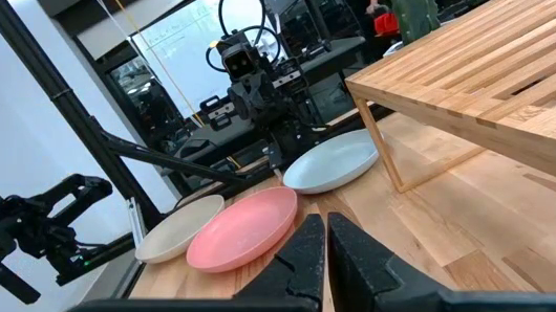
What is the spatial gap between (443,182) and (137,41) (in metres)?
3.26

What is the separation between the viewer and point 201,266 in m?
0.50

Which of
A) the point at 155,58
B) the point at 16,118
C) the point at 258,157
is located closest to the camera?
the point at 258,157

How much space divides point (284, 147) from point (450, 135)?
0.35 m

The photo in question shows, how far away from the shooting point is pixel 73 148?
234.7 cm

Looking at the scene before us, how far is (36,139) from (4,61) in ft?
1.64

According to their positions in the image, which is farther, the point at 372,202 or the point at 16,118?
the point at 16,118

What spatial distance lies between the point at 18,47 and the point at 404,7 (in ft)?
2.33

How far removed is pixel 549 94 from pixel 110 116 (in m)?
3.49

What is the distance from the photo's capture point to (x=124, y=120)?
132.00 inches

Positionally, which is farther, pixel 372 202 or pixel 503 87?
pixel 372 202

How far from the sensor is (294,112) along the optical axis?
0.73m

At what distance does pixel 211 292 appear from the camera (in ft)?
1.52

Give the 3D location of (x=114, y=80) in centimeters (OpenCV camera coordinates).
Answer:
(-150.6, -70.0, 323.1)

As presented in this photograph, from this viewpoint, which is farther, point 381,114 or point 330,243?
point 381,114

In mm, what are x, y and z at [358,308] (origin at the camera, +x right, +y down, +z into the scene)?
(16, 31, 67)

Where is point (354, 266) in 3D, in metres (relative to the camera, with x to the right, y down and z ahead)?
(0.016, 0.023, 0.070)

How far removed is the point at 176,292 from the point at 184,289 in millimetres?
13

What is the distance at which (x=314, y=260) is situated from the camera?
0.07m

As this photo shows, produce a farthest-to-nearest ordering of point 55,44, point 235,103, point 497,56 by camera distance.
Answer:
1. point 55,44
2. point 235,103
3. point 497,56

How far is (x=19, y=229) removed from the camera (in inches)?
29.15

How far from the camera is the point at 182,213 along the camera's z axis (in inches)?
30.09

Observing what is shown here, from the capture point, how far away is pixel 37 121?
7.378 feet
